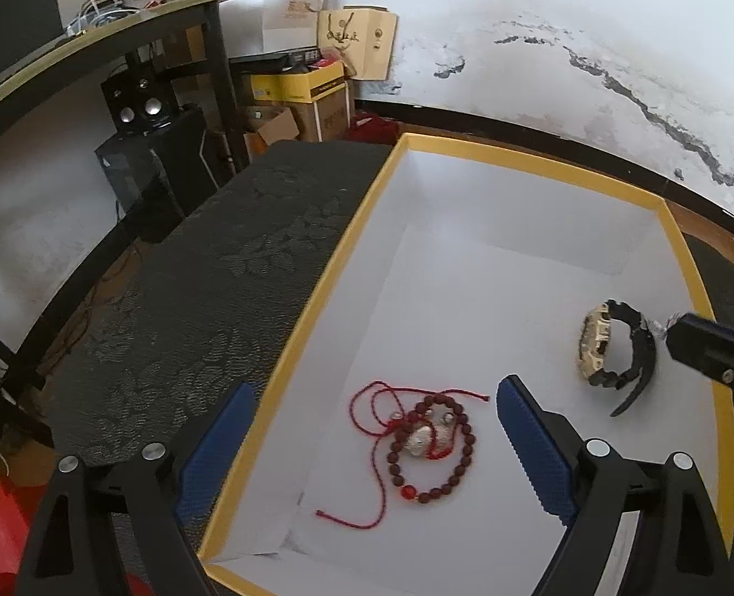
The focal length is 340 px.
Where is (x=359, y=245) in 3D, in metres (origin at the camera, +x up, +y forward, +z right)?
(0.031, 0.198, -0.005)

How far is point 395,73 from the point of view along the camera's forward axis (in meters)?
1.313

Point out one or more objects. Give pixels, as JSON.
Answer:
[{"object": "dark red bead bracelet", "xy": [432, 449]}, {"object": "red cord", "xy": [371, 416]}]

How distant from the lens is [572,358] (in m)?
0.235

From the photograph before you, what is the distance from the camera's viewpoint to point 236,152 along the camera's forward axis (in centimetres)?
81.6

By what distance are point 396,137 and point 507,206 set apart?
1.268 meters

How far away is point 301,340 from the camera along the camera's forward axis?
0.479ft

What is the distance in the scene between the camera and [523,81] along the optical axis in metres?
1.113

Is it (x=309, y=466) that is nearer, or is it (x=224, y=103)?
(x=309, y=466)

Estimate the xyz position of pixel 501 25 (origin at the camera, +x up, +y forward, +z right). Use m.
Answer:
(1.115, 0.956, 0.551)

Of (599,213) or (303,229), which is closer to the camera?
(599,213)

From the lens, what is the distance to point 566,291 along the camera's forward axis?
27.6 cm

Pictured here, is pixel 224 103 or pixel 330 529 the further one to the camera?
pixel 224 103

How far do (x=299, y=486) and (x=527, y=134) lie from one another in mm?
1605

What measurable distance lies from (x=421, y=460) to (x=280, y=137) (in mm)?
1074

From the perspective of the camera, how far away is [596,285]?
0.277m

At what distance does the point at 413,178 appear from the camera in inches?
11.07

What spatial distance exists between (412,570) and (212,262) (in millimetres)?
326
